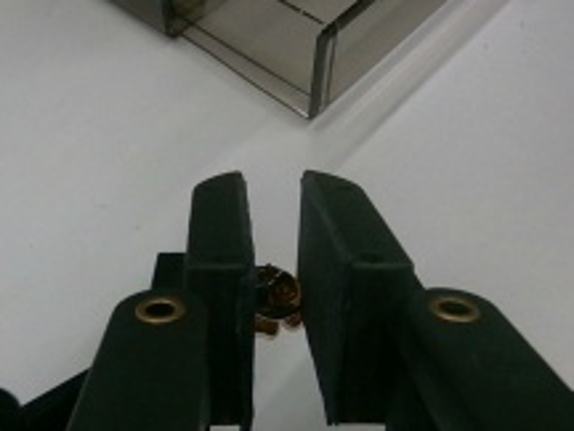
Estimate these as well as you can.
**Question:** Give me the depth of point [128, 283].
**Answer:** 5.7 in

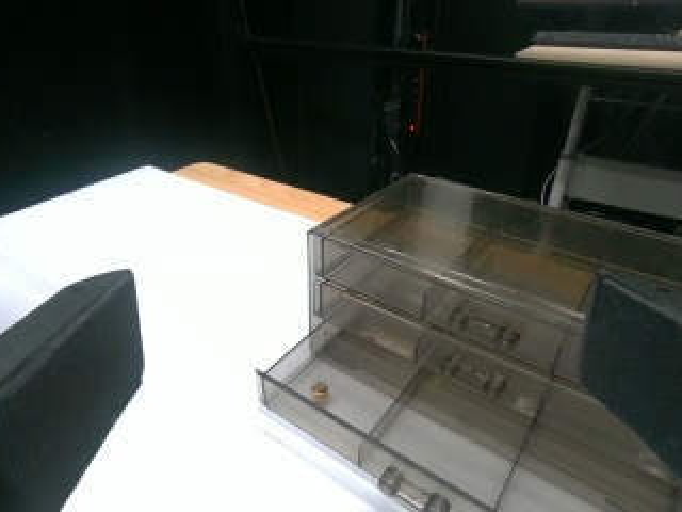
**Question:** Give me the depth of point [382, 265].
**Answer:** 10.6 in

